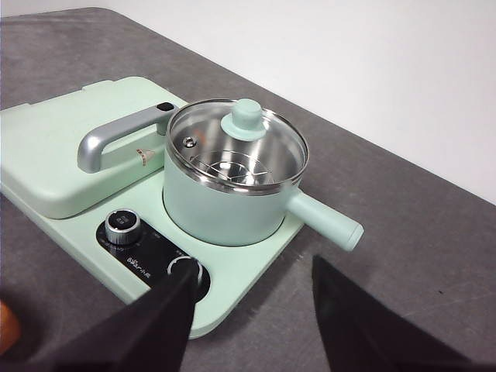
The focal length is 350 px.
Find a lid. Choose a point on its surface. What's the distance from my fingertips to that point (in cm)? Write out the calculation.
Where the fingertips would meet: pixel (257, 268), depth: about 12.3 cm
Lid: pixel (233, 145), depth: about 40.4 cm
Forward = object depth - fingertip depth = 40.4 - 12.3 = 28.1 cm
Right of the fingertips: about -2.5 cm
Down from the fingertips: about -7.5 cm
Total distance = sqrt(forward^2 + right^2 + down^2) = sqrt(28.1^2 + (-2.5)^2 + (-7.5)^2) = 29.2 cm
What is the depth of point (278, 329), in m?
0.383
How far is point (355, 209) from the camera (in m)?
0.562
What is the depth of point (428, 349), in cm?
6.9
